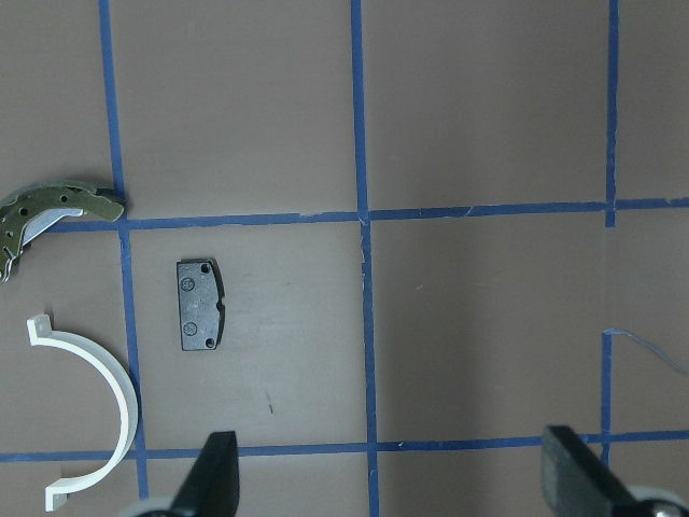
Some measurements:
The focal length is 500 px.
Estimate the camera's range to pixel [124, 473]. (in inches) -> Depth: 20.6 inches.
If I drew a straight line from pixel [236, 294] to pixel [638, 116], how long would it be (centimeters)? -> It comes to 43.0 centimeters.
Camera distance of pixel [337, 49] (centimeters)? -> Looks like 47.6 centimeters.
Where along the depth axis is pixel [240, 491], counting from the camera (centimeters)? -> Maybe 52.4 centimeters.
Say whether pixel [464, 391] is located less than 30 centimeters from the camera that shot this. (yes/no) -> No.
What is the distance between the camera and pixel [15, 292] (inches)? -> Maybe 19.8 inches.
